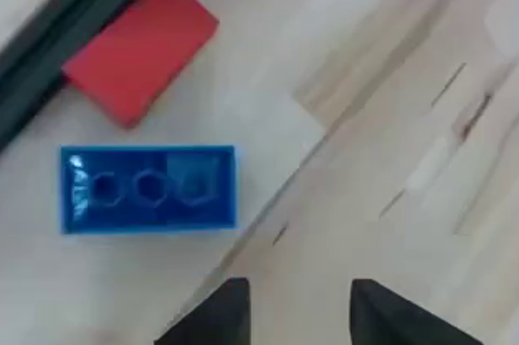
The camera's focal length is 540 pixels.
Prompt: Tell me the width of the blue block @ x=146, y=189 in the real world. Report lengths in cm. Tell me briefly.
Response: The physical width of the blue block @ x=146, y=189 comes out to 3.1 centimetres.

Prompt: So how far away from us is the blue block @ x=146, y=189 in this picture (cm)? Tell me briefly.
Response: In this image, the depth of the blue block @ x=146, y=189 is roughly 19.9 centimetres.

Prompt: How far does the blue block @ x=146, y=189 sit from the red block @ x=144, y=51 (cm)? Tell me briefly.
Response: Measured in 3D, the distance from the red block @ x=144, y=51 to the blue block @ x=146, y=189 is 5.2 centimetres.

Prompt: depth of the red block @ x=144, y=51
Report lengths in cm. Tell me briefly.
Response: The red block @ x=144, y=51 lies at roughly 20.1 centimetres from the camera.

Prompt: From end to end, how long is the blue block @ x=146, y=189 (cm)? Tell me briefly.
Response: Along its longest axis, the blue block @ x=146, y=189 measures 6.4 centimetres.

